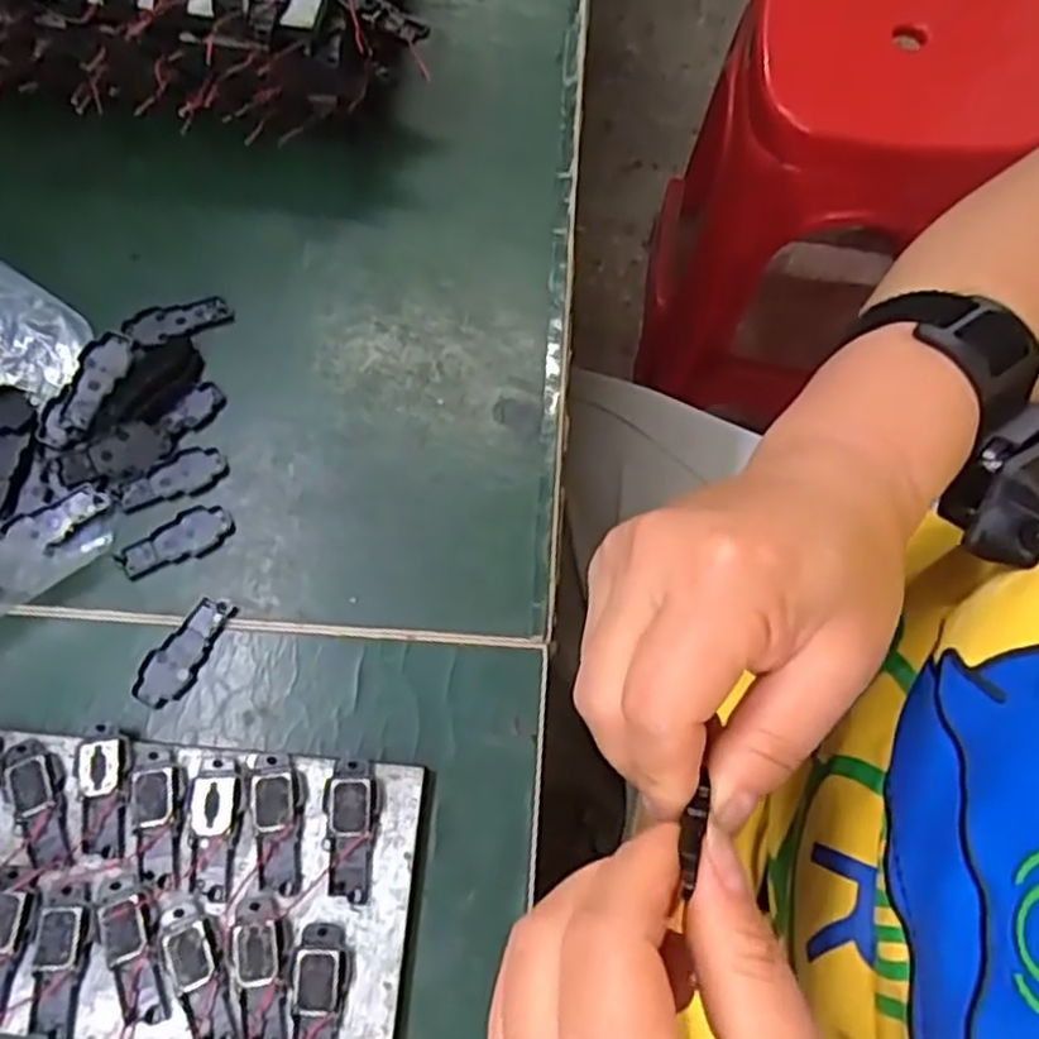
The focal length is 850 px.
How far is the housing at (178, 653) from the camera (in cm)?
27.3
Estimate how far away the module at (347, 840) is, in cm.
24.7
